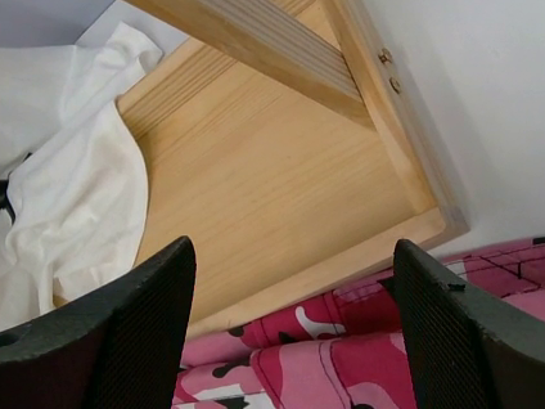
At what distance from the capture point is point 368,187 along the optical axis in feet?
1.203

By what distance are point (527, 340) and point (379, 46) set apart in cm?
31.3

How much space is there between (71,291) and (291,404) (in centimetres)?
31.3

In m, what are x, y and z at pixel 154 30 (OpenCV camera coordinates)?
(-0.121, -0.180, 0.519)

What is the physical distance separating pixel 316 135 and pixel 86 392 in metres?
0.336

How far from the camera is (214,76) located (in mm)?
453

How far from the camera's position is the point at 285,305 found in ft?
1.159

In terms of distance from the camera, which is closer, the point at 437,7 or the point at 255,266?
the point at 437,7

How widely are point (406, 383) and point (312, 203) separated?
0.498 ft

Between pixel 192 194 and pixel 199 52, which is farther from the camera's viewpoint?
pixel 192 194

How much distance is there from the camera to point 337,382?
0.313 metres

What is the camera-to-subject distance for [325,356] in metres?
0.312

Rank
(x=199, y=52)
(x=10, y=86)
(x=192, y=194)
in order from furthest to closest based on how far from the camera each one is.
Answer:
(x=10, y=86), (x=192, y=194), (x=199, y=52)

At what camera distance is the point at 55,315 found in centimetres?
9.2

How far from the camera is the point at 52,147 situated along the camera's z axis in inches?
20.99

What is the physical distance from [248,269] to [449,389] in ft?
1.112

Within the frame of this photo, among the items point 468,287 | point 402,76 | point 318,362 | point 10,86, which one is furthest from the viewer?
point 10,86

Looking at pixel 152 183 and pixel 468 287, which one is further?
pixel 152 183

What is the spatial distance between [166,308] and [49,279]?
0.488 metres

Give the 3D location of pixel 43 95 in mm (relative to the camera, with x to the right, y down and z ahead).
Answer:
(-253, -121, 565)

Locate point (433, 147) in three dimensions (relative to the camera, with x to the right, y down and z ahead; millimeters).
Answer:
(112, -40, 342)

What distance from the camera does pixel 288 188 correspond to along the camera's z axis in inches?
16.03

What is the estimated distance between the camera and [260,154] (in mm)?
426
